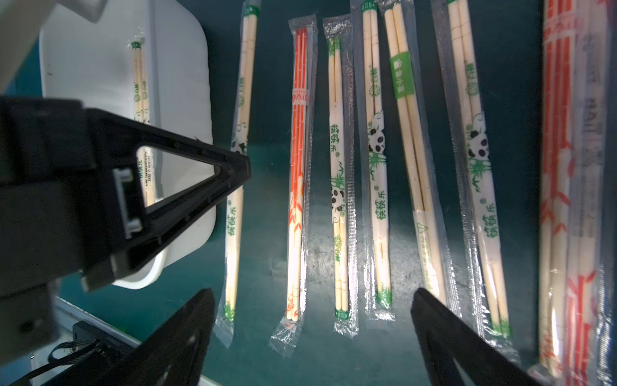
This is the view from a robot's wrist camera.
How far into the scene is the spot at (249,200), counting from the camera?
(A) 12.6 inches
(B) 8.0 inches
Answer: B
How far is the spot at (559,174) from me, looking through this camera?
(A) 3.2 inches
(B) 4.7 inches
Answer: B
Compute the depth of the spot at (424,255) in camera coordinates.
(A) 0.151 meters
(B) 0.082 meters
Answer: A
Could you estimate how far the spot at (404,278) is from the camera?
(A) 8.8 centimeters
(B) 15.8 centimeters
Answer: B
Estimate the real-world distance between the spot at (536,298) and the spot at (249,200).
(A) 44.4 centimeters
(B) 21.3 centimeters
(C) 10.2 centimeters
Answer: B
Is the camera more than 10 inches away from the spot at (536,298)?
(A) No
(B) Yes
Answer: A
